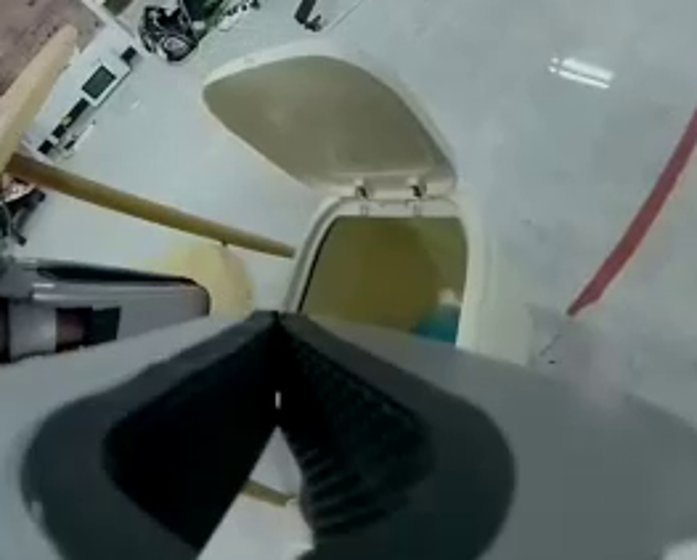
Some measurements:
**Is the bin at [324, 240] more than 300 millimetres from where the picture was taken? Return a boolean.**
True

**Roughly how far is the surface at [25, 38] from the bin at [324, 240] in the actual scene?**
About 3517 millimetres

**Range to the surface at [9, 67]?**
About 2250 millimetres

**What is the depth separation between the surface at [473, 317] and the surface at [549, 269], the farther of the two?**
About 360 millimetres

**How much distance separates the camera from the surface at [25, 38]?**
About 2168 millimetres

**How much distance separates the camera from the surface at [141, 216]?**
About 595 millimetres

**Tell me how far into the scene the surface at [451, 25] sits, measured from the camera.**
About 1002 millimetres

**Distance of the surface at [351, 266] from camera < 300 millimetres? Return a boolean.**
False

